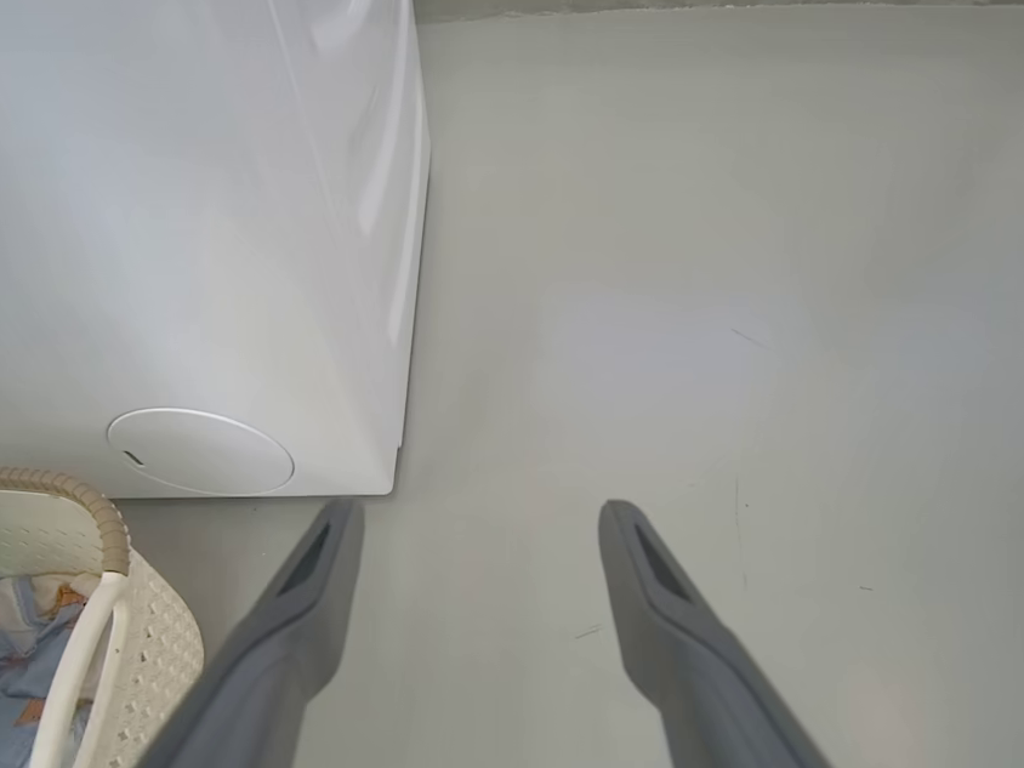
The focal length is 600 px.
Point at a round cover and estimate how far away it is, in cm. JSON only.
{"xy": [199, 450], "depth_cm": 34.7}
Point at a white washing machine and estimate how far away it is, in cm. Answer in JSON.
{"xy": [51, 225], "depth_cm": 21.6}
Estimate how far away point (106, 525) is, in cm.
26.7
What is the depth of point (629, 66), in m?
0.73
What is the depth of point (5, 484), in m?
0.30
